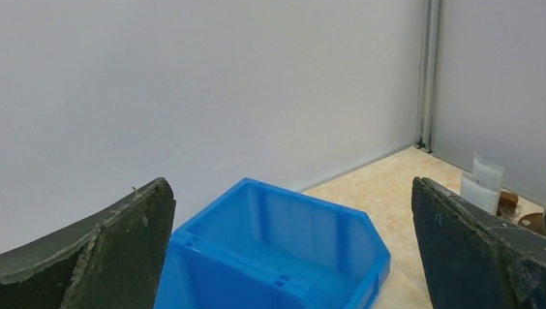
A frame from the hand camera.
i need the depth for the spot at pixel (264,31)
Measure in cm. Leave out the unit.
68.6

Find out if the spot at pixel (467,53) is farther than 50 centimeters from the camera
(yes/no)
Yes.

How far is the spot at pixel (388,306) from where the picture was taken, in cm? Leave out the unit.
54.9

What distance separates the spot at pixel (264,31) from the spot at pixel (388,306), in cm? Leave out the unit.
45.6

